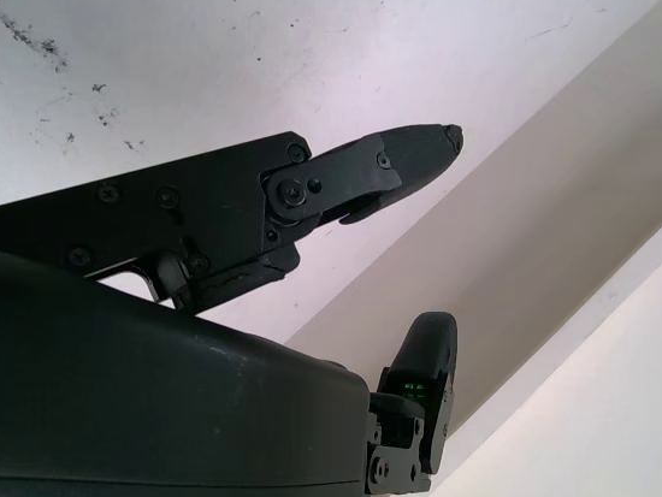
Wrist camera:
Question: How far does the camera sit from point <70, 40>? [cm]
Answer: about 20.5 cm

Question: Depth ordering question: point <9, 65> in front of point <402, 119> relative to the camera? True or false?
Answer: true

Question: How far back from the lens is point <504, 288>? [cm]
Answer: about 71.2 cm

